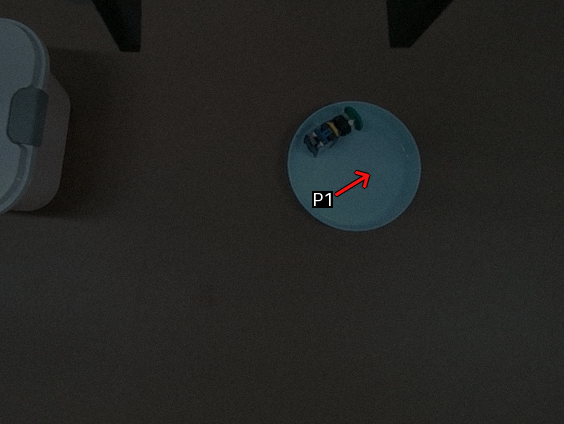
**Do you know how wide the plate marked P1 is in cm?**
18.7 centimeters

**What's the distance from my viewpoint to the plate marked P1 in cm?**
59.3 centimeters

